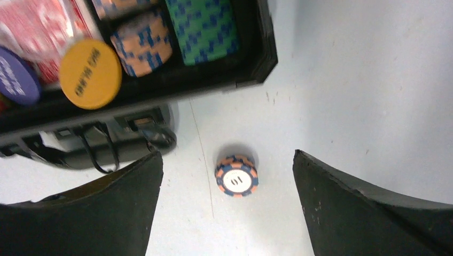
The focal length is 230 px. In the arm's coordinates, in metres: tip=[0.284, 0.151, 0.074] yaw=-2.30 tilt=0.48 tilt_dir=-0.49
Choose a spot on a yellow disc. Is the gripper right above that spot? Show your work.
Yellow disc: at (90, 69)
Where the gripper would land: (236, 120)
Offset right in the image ~ -0.097 m
Offset up in the image ~ 0.050 m
Image right, in the arm's axes = (cos(yaw), sin(yaw)) = (cos(-2.30), sin(-2.30)) = (-0.666, -0.746)
Image up, in the arm's axes = (-sin(yaw), cos(yaw)) = (0.746, -0.666)
Move = offset right * image right + offset up * image up = -0.097 * (-0.666, -0.746) + 0.050 * (0.746, -0.666) = (0.102, 0.039) m
New position = tip + move = (0.284, 0.151) + (0.102, 0.039) = (0.386, 0.190) m
Length of the move = sqrt(0.102**2 + 0.039**2) = 0.109 m
Lined up (within 0.02 m)? 0.109 >= 0.02, so no
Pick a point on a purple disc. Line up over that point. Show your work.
Purple disc: at (19, 82)
Where the gripper would land: (236, 120)
Offset right in the image ~ -0.157 m
Offset up in the image ~ 0.039 m
Image right, in the arm's axes = (cos(yaw), sin(yaw)) = (cos(-2.30), sin(-2.30)) = (-0.666, -0.746)
Image up, in the arm's axes = (-sin(yaw), cos(yaw)) = (0.746, -0.666)
Move = offset right * image right + offset up * image up = -0.157 * (-0.666, -0.746) + 0.039 * (0.746, -0.666) = (0.134, 0.091) m
New position = tip + move = (0.284, 0.151) + (0.134, 0.091) = (0.418, 0.242) m
Length of the move = sqrt(0.134**2 + 0.091**2) = 0.162 m
Already lined up (within 0.02 m)? 0.162 >= 0.02, so no
